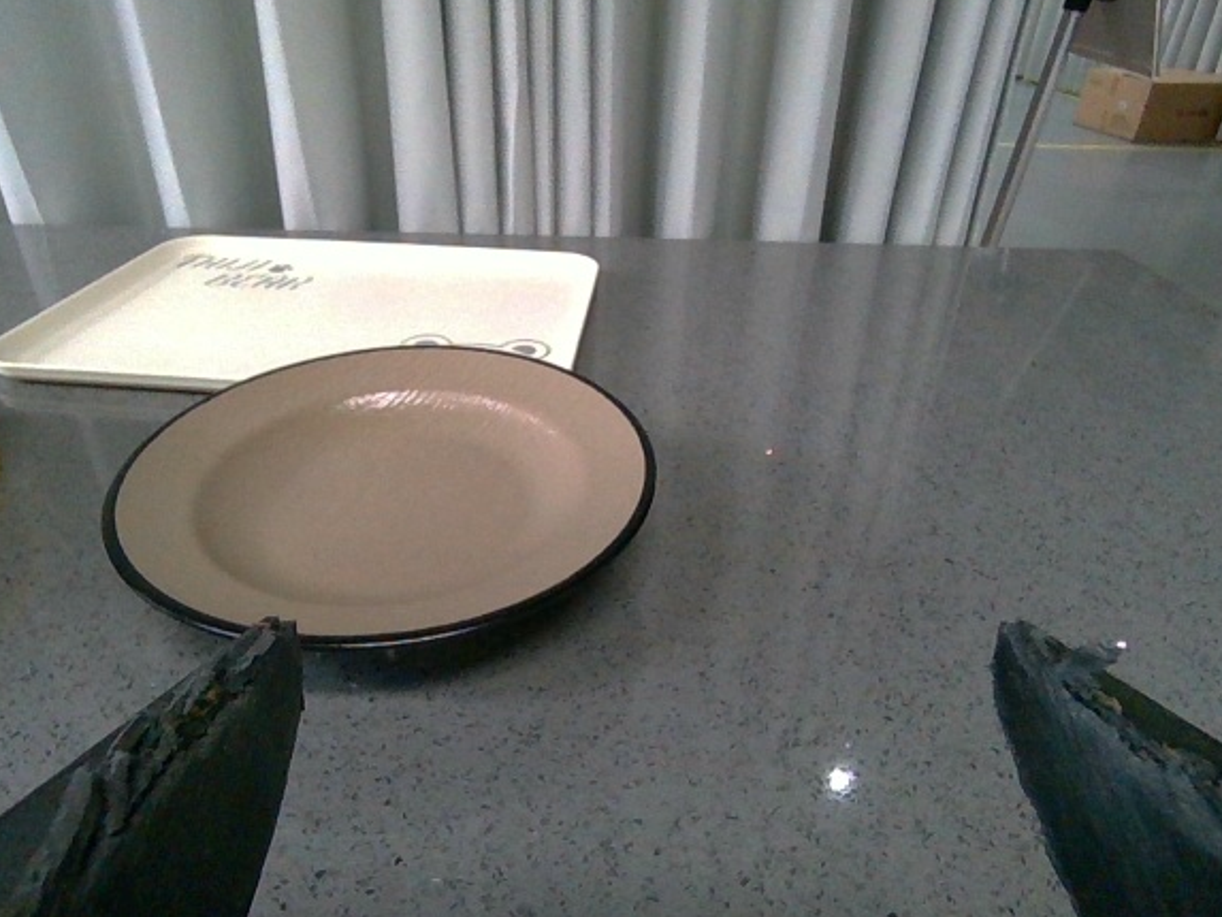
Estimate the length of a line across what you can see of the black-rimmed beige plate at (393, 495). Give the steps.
Real span ~ 21.2 cm
Edge pixels: (105, 534), (653, 461)
Apparent span = sqrt((653 - 105)**2 + (534 - 461)**2) = 553 px
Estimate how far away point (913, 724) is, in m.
0.298
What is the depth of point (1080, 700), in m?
0.084
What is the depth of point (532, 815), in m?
0.264
